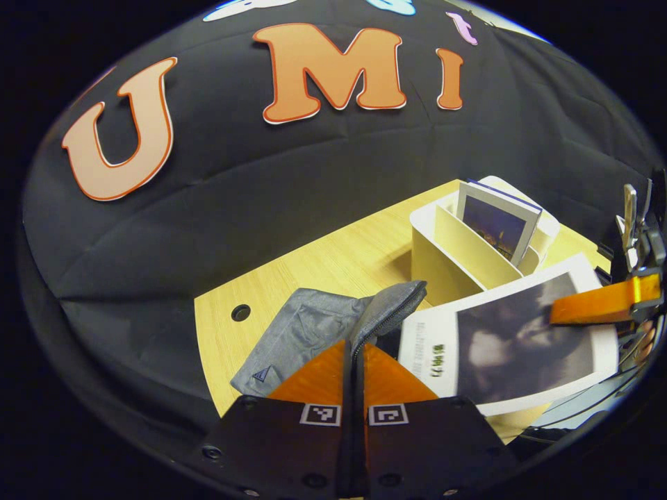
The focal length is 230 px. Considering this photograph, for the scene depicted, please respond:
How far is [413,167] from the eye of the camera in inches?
25.83

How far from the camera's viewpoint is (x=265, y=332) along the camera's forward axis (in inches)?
15.81

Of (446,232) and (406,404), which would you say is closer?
(406,404)

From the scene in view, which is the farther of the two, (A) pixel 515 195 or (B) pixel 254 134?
(A) pixel 515 195

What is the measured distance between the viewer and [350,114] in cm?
42.8

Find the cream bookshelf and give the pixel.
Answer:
(453, 253)

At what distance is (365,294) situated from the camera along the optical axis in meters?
0.485

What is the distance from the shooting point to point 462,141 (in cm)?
65.6

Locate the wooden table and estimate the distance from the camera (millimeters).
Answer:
(321, 260), 603 millimeters

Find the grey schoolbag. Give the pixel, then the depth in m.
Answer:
(303, 330), 0.393 m

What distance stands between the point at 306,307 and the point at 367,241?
29.6cm

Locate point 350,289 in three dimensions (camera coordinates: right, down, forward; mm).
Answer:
(39, 103, 507)

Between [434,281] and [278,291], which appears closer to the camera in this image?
[434,281]

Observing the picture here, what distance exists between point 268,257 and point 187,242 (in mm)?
237

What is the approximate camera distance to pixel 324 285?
0.532 metres

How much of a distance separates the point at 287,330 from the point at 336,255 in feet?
0.927

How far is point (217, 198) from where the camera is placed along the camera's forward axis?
1.371 feet

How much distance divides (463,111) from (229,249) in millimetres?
891

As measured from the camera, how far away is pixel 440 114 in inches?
20.40

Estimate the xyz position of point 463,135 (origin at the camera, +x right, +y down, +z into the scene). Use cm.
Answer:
(48.0, -49.8, 63.2)
